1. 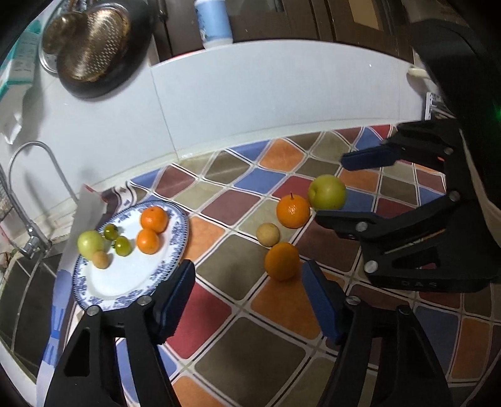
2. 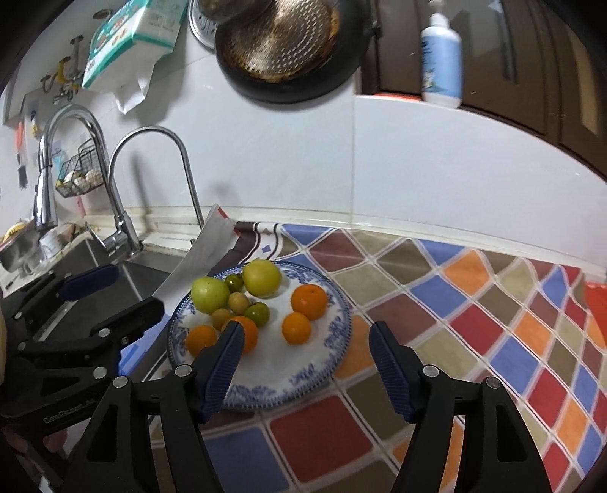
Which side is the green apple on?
left
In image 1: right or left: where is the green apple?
right
